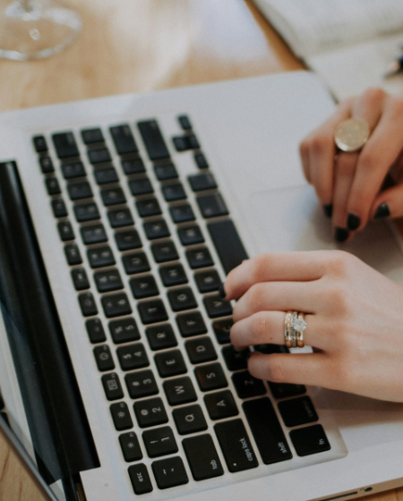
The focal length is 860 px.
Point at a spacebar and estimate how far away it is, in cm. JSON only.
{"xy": [227, 243], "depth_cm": 58.2}
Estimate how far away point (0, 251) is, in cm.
55.3
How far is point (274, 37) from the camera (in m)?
0.758
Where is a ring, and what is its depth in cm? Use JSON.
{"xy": [351, 134], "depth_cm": 60.1}
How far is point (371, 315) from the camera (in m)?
0.518
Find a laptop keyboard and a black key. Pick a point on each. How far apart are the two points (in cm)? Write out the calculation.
Laptop keyboard: at (165, 309), depth ≈ 54.6 cm
Black key: at (267, 430), depth ≈ 50.3 cm
Offset across the image ≈ 9.1 cm
Depth offset = 54.6 - 50.3 = 4.3 cm
Distance = √(offset across the image² + depth offset²) = √(9.1² + 4.3²) = 10.1 cm
